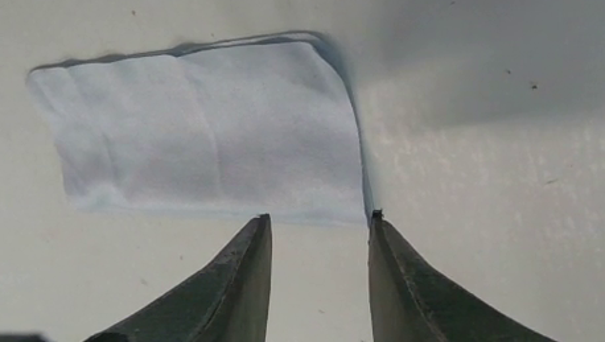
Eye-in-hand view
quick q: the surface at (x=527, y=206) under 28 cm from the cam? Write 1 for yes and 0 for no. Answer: 1
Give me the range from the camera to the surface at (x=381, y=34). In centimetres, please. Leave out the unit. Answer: 15.5
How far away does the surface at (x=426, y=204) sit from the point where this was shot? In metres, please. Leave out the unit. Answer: 0.179
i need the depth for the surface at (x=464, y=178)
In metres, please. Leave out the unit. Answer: 0.168
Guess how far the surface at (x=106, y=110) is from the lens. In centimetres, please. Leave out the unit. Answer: 22.1
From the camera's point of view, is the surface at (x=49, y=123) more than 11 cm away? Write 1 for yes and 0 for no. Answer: 1
